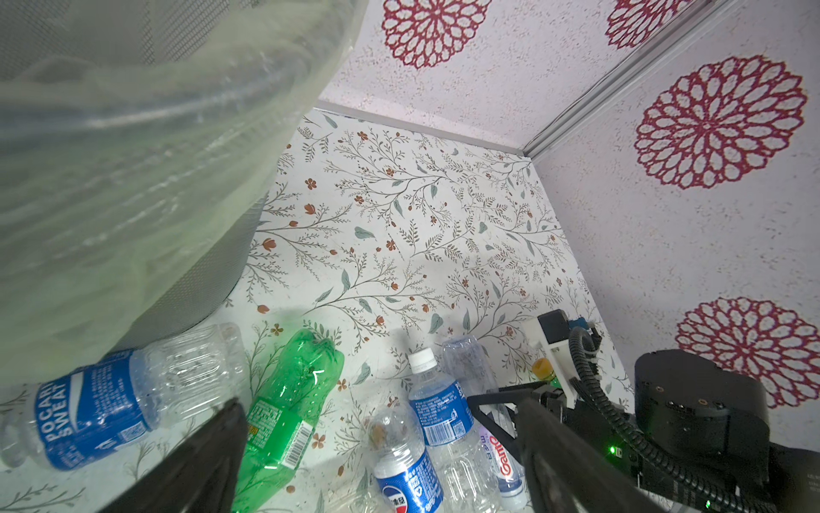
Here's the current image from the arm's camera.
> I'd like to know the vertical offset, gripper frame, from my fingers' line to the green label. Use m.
0.136 meters down
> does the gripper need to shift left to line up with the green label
yes
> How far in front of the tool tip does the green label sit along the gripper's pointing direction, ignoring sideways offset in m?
0.082 meters
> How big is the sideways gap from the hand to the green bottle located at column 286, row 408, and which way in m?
0.087 meters to the left
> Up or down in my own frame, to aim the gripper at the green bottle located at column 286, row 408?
down
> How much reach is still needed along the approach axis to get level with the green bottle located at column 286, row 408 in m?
0.098 meters
